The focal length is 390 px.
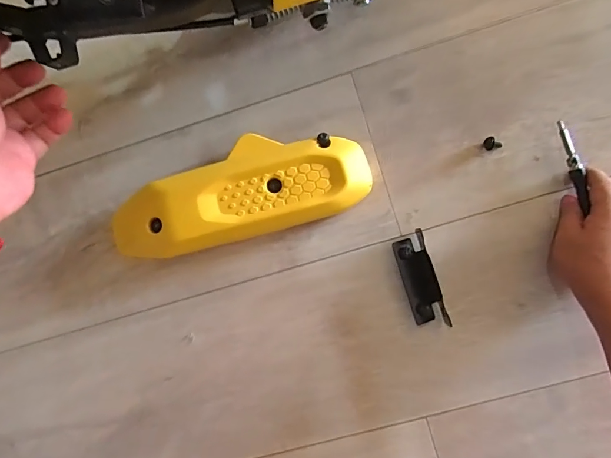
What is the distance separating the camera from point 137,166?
47.6 centimetres

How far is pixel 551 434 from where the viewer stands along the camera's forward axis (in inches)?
16.69

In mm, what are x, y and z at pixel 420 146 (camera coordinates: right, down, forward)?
(130, -93, 439)

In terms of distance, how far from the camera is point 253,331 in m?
0.451

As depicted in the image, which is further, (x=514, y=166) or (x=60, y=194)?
(x=60, y=194)

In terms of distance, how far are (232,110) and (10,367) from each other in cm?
41.7

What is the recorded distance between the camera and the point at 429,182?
1.435 feet

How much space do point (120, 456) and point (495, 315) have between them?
18.28 inches

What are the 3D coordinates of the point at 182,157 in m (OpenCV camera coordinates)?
(-0.149, -0.087, 0.471)

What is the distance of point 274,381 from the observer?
1.468 feet

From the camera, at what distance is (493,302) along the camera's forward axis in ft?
1.419

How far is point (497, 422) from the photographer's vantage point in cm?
43.0

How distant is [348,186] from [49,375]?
0.428 metres

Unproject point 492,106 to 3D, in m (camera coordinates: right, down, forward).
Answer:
(0.208, -0.136, 0.432)

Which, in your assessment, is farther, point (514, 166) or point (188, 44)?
point (188, 44)

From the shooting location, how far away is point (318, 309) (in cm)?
44.7

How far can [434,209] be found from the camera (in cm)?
43.6

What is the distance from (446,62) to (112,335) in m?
0.502

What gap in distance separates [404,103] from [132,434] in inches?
19.70

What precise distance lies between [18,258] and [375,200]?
0.441m
